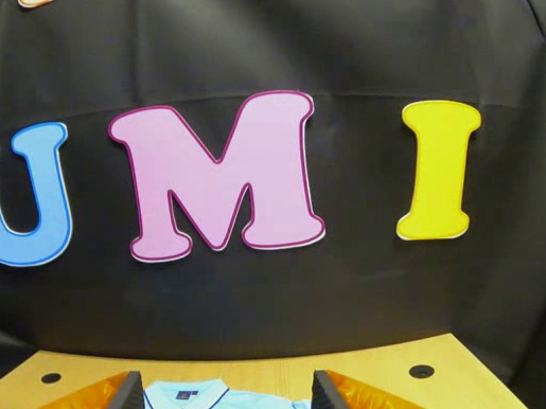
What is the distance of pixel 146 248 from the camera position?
1.910 feet

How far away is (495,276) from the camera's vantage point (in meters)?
0.638

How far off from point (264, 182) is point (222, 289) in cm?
24.2

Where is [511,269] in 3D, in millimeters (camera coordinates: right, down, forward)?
(561, 155, 635)

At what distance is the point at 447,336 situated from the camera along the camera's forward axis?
651 millimetres

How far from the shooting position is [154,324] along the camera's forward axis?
2.091 ft

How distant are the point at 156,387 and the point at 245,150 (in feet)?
1.863

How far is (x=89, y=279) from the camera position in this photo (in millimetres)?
588

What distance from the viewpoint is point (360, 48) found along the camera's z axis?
551 millimetres

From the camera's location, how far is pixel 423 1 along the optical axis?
541 mm

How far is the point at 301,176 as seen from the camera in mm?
583

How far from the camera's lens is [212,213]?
581 millimetres

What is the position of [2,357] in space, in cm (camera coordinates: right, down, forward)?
(-72.4, 47.3, 61.8)

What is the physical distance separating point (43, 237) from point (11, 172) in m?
0.164

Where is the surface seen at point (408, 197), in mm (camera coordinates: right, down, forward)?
(254, -17, 601)

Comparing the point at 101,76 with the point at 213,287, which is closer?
the point at 101,76

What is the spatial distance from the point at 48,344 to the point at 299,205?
2.437 ft

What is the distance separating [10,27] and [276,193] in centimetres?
68.9

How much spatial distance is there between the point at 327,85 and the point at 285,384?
2.100 ft
